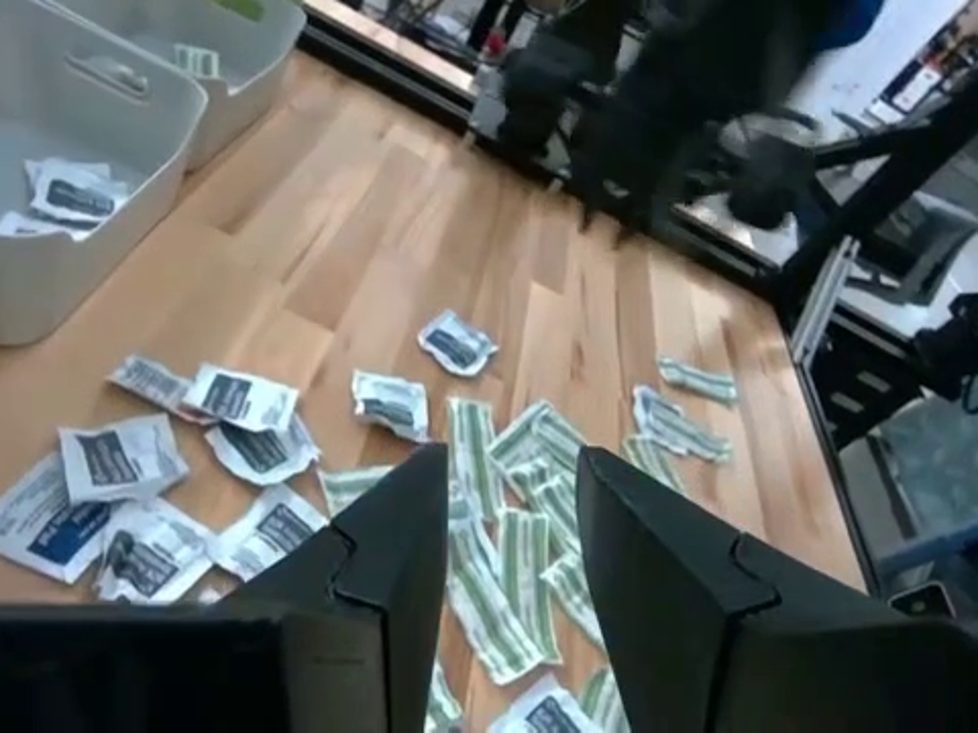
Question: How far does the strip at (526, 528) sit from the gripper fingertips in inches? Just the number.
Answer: 11.6

